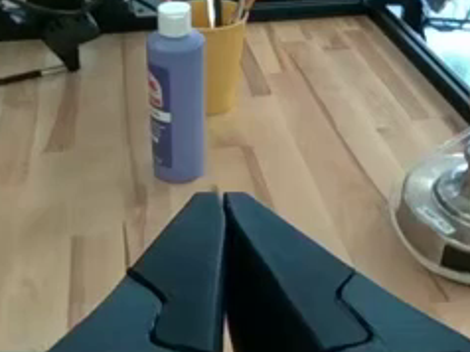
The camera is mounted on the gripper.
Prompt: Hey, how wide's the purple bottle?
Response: About 0.046m

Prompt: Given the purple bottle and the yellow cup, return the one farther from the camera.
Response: The yellow cup

